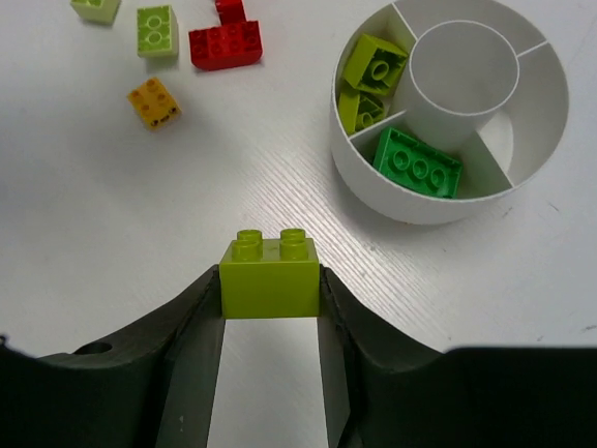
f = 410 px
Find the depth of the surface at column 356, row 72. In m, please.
0.280
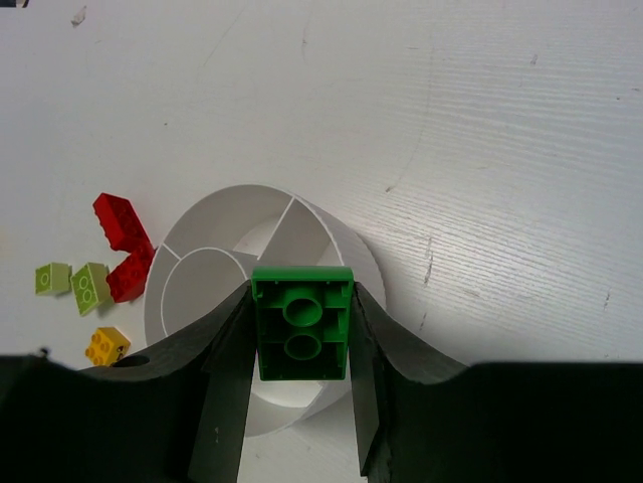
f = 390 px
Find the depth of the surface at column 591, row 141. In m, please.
0.246
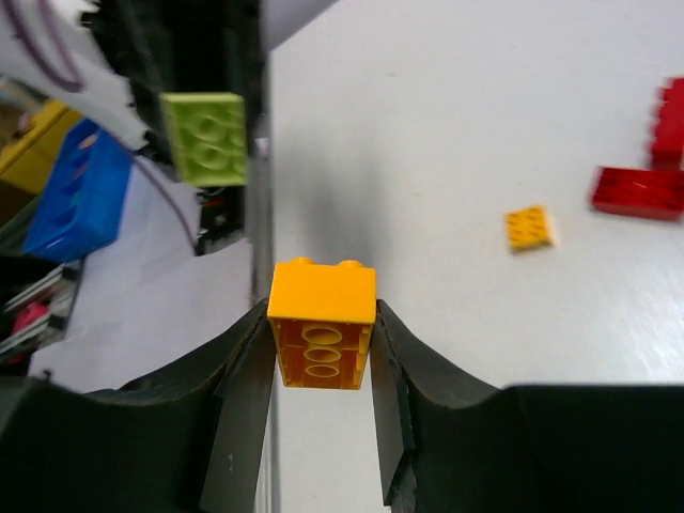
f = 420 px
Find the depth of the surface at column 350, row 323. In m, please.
0.122
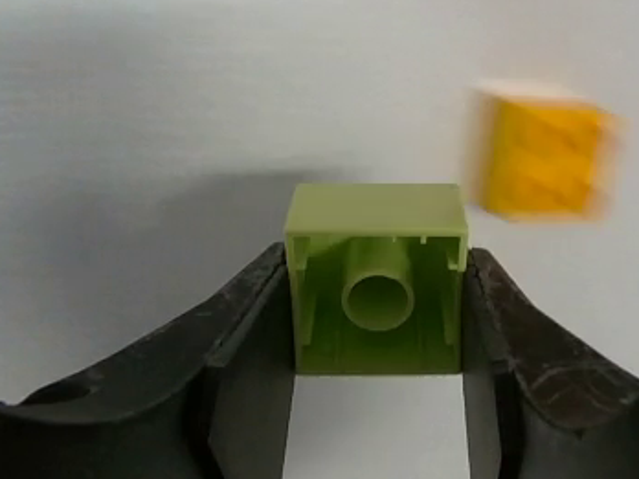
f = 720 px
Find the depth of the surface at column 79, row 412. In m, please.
0.067
